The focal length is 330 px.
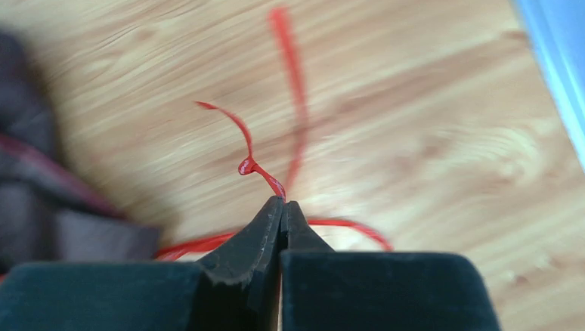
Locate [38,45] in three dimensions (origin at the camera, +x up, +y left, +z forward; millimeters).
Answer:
(90, 192, 244)

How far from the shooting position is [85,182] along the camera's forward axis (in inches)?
9.65

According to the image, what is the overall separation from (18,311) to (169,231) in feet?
0.743

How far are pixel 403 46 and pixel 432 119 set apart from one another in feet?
0.193

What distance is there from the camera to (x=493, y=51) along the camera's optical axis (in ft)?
0.790

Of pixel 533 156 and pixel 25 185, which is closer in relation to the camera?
pixel 25 185

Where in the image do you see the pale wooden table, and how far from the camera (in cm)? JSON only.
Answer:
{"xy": [432, 137], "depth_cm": 24.2}

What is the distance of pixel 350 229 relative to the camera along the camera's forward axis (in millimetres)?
243

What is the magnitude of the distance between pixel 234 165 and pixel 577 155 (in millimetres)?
260

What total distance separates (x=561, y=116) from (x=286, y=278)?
297mm

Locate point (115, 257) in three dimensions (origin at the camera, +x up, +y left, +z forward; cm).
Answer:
(-6.6, 12.7, 23.1)

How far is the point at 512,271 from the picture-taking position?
0.243 metres

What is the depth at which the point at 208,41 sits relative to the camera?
0.243 meters

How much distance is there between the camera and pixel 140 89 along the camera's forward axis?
24.4 cm

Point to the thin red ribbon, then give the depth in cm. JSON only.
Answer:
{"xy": [245, 167], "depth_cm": 24.4}

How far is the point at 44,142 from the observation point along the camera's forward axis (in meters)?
0.231

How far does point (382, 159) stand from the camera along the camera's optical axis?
0.243 metres

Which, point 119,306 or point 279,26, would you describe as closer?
point 119,306
